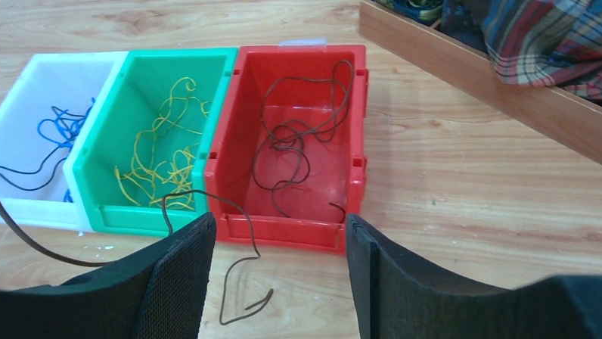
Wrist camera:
### Tell me the sideways distance I'd have to cover to line up with the white bin at column 64, row 79. [cm] No need to be exact.
left by 26 cm

### I need to line up with the plaid shirt at column 550, row 37. How far sideways? [cm] No need to be exact.
right by 20 cm

### What's the remaining forward stroke to the plaid shirt at column 550, row 37? [cm] No need to be exact.
about 16 cm

### how much further forward from the jaw tips to the white bin at column 64, row 79
[cm] No need to be exact.
about 24 cm

